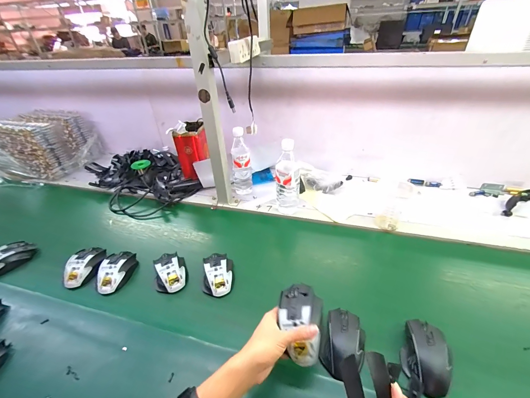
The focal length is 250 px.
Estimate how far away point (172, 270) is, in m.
0.586
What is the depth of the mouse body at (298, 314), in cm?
40.7
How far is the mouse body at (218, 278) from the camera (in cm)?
59.7
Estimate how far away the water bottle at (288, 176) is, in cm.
74.2
